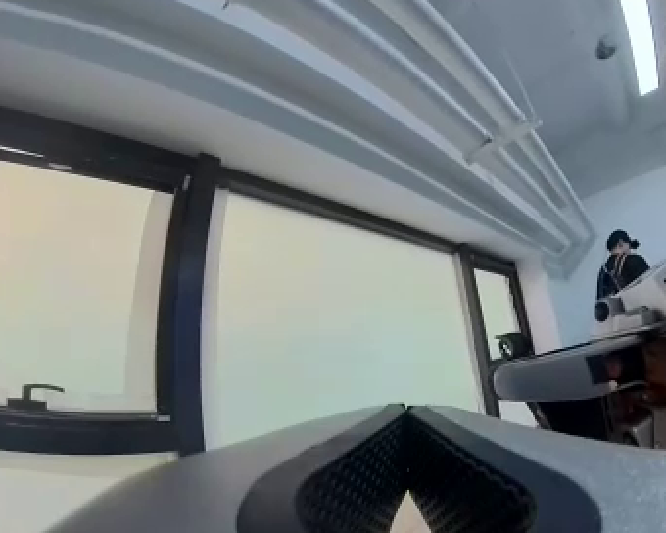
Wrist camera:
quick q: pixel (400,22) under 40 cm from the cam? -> no
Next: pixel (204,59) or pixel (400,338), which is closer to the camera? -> pixel (204,59)
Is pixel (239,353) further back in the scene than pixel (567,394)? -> yes
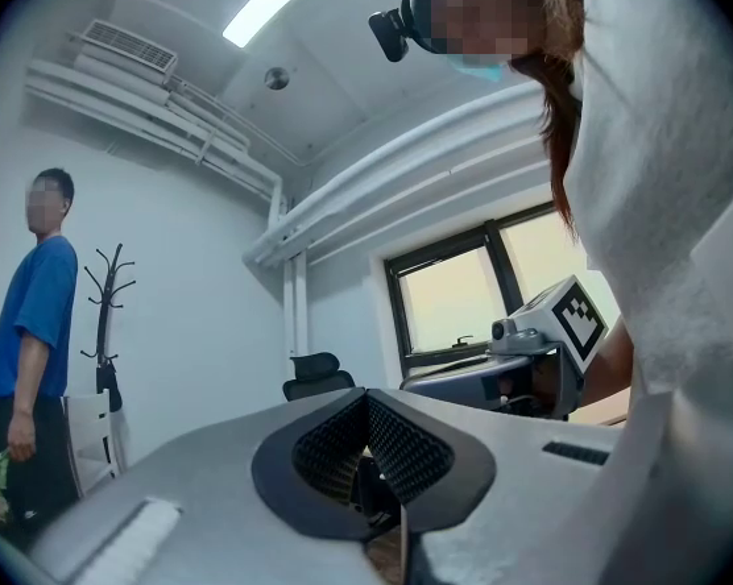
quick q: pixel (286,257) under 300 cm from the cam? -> yes
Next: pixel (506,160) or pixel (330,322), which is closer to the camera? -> pixel (506,160)
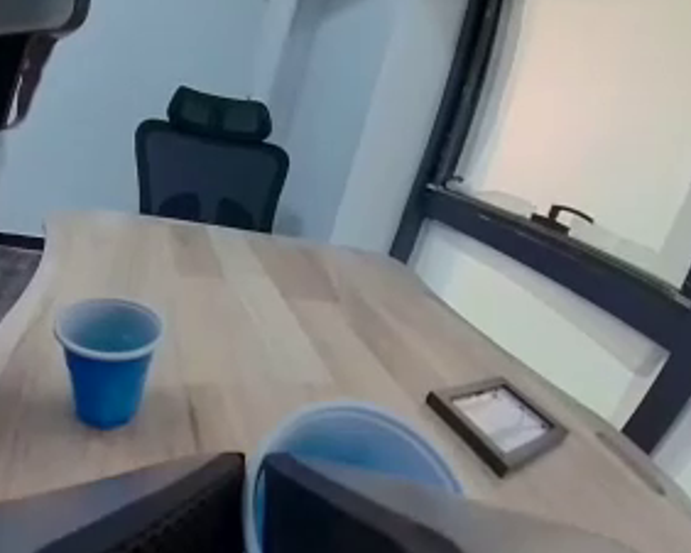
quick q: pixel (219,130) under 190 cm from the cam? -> yes
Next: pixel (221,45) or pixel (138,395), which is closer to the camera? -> pixel (138,395)
